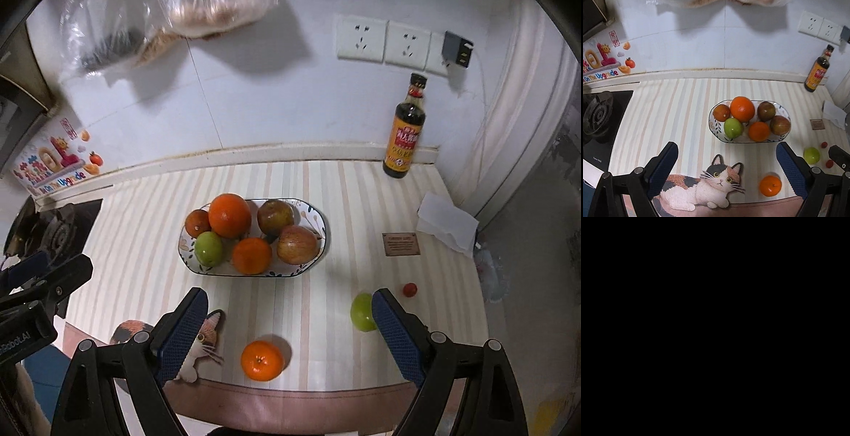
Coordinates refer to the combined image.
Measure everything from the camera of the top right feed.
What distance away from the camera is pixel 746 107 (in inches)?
14.99

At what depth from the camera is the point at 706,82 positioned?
21.44 inches

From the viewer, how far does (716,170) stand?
349 millimetres

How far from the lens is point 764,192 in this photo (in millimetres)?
274

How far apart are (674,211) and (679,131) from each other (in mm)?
259

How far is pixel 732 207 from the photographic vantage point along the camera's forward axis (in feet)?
0.932

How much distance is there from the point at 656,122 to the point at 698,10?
407 mm

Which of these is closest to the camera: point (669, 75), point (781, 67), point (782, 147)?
point (782, 147)

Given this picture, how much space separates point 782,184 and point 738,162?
0.505ft

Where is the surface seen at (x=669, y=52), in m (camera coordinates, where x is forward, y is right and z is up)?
(0.460, -0.188, 0.218)

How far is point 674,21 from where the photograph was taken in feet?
1.159

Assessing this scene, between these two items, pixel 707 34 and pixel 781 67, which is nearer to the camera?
pixel 707 34

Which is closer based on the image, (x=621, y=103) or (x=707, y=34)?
(x=707, y=34)

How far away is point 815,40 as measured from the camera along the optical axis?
0.349 m

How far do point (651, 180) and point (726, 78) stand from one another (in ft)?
1.711

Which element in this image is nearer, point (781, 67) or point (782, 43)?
point (782, 43)

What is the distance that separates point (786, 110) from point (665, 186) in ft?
1.617

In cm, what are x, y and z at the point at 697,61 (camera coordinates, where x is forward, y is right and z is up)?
(50.1, -8.0, 18.7)

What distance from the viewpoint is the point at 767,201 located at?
0.283 m

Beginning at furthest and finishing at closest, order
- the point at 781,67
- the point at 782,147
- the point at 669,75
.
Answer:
the point at 669,75 → the point at 781,67 → the point at 782,147

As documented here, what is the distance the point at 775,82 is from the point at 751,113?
24.7 cm

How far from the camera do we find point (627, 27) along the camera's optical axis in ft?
1.127

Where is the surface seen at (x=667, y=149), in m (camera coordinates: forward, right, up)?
(0.095, -0.039, -0.033)
